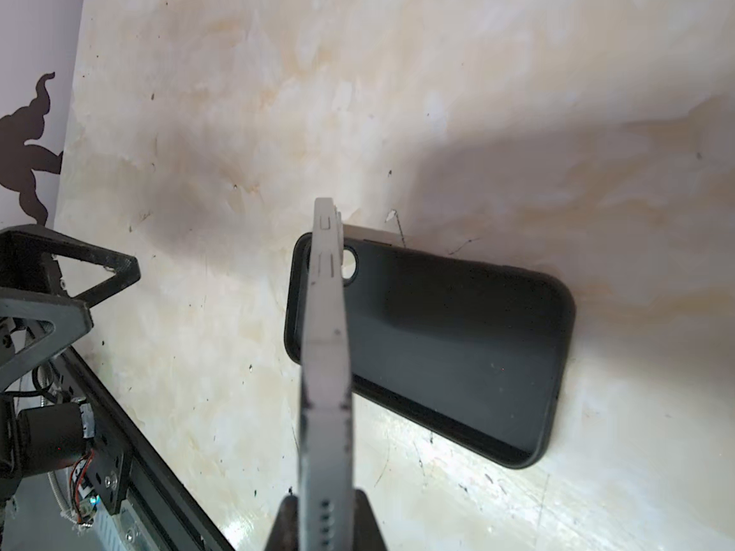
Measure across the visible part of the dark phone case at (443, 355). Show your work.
Actual span ≈ 7.4 cm
Edge pixels: (429, 429), (462, 261)
Span in pixels = √((462 − 429)² + (429 − 261)²) = 171 px
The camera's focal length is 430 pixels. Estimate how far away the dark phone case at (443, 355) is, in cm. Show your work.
Distance from the camera = focal length × actual span / span in pixels = 430 × 7.4 / 171 = 18.6 cm
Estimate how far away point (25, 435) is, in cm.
40.7
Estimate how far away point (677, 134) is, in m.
0.146
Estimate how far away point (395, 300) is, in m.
0.216
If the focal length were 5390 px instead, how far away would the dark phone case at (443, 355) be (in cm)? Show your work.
Distance from the camera = focal length × actual span / span in pixels = 5390 × 7.4 / 171 = 233.3 cm
